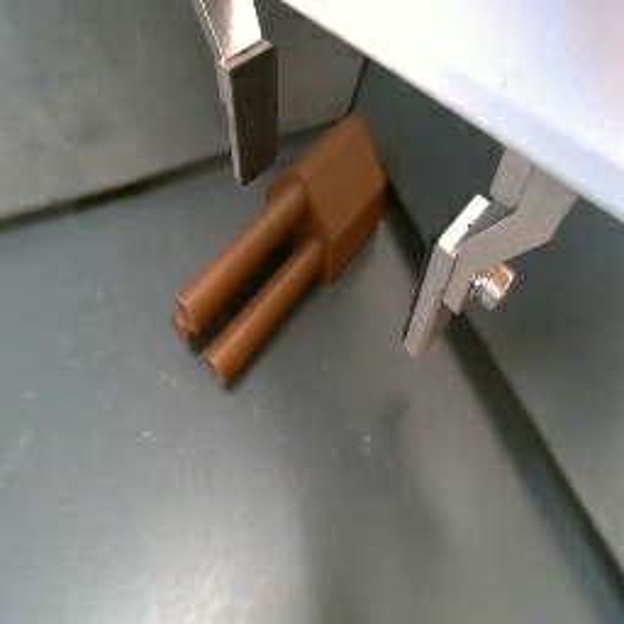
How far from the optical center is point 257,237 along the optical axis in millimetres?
144

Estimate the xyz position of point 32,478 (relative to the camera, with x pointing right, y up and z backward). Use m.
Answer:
(-0.096, -0.043, -0.133)

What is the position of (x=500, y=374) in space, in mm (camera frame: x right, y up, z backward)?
(75, -17, -146)

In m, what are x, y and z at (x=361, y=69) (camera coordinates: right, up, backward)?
(0.032, 0.104, -0.216)

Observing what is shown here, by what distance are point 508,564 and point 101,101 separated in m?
0.223

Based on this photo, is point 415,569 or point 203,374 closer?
point 415,569

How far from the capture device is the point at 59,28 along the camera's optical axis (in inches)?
6.79

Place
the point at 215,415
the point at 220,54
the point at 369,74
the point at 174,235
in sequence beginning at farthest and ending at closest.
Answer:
the point at 369,74 > the point at 174,235 > the point at 215,415 > the point at 220,54

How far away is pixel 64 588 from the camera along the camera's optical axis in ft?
0.388

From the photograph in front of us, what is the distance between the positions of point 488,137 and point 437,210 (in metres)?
0.030

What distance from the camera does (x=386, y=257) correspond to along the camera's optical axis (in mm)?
183

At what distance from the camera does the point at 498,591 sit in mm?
121

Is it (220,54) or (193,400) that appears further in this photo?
(193,400)

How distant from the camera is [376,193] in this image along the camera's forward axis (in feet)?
0.566

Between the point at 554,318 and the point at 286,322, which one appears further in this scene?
the point at 286,322

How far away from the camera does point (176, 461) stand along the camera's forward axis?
0.450 ft

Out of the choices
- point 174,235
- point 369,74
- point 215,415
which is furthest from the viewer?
point 369,74

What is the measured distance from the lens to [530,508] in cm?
13.2

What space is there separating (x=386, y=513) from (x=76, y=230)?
17.2cm

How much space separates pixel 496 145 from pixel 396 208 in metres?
0.052

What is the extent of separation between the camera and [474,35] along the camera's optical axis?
0.223 ft

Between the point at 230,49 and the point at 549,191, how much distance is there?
0.095m

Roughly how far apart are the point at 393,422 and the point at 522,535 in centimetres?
5.0
